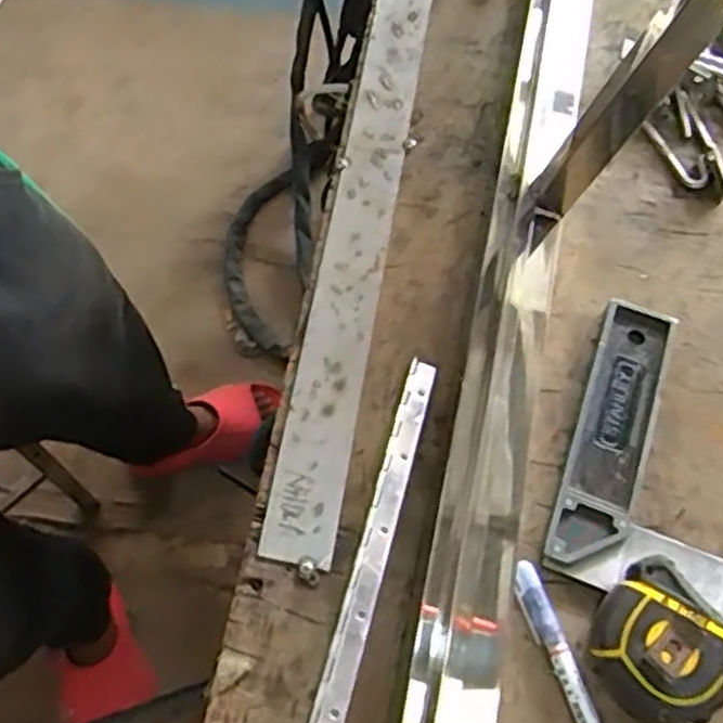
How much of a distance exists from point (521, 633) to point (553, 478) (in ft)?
0.314

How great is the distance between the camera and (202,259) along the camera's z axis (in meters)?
1.435

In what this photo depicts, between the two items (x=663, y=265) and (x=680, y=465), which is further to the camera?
(x=663, y=265)

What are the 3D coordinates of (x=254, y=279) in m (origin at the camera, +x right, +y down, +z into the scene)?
(-0.194, -0.150, 1.412)

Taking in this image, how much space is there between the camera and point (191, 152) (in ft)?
5.011

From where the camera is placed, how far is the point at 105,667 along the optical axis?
1.154 meters

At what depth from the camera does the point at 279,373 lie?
1.330 meters

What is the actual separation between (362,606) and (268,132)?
120.9 cm

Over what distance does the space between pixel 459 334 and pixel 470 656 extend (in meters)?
0.203

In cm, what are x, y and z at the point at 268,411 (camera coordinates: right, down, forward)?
(-15.2, 7.6, 128.6)

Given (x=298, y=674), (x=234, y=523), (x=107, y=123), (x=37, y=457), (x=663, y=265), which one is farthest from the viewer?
(x=107, y=123)

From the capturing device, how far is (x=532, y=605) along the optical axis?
19.23 inches

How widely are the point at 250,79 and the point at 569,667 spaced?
1.396 m

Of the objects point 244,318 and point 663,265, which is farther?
point 244,318

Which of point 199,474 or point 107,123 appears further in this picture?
point 107,123

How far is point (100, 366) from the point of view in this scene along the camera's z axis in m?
0.655

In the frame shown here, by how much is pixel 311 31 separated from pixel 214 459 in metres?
0.703

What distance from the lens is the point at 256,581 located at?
493 mm

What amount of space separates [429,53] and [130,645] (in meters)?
0.923

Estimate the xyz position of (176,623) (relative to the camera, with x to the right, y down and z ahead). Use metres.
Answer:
(-0.271, 0.373, 1.183)

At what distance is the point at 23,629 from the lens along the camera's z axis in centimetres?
74.5

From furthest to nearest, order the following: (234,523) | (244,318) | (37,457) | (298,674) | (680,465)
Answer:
(244,318)
(234,523)
(37,457)
(680,465)
(298,674)

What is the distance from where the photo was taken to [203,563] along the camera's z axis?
1208mm
